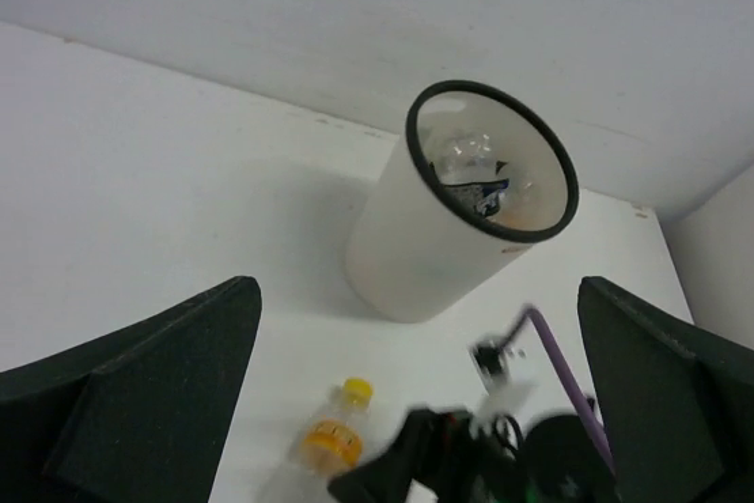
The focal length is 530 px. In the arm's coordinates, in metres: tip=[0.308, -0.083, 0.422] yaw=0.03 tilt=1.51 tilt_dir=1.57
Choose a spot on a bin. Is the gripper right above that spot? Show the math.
Bin: at (408, 263)
Going straight down, the gripper lands at: (219, 500)
Offset right in the image ≈ 0.118 m
Offset up in the image ≈ 0.207 m
Image right, in the arm's axes = (cos(yaw), sin(yaw)) = (cos(0.03), sin(0.03)) = (1.000, 0.030)
Image up, in the arm's axes = (-sin(yaw), cos(yaw)) = (-0.030, 1.000)
Move = offset right × image right + offset up × image up = 0.118 × (1.000, 0.030) + 0.207 × (-0.030, 1.000) = (0.112, 0.211) m
Goal = tip + move = (0.308, -0.083) + (0.112, 0.211) = (0.420, 0.128) m
Distance to move = √(0.112² + 0.211²) = 0.239 m
Lined up (within 0.02 m)? 0.239 ≥ 0.02, so no
